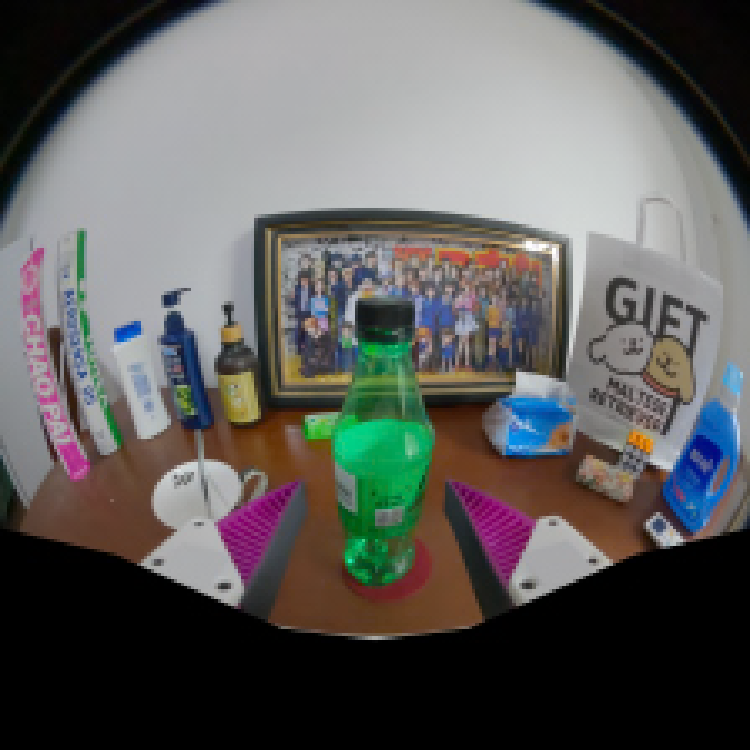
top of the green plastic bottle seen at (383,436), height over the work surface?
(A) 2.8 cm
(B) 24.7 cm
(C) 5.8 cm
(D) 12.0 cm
(B)
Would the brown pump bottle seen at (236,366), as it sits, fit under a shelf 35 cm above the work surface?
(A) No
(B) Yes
(B)
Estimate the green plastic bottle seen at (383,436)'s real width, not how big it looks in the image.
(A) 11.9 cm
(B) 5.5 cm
(B)
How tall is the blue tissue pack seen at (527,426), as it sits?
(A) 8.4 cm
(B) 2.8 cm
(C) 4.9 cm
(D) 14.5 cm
(A)
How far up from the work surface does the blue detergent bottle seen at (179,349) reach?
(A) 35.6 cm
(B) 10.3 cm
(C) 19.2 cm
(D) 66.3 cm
(C)
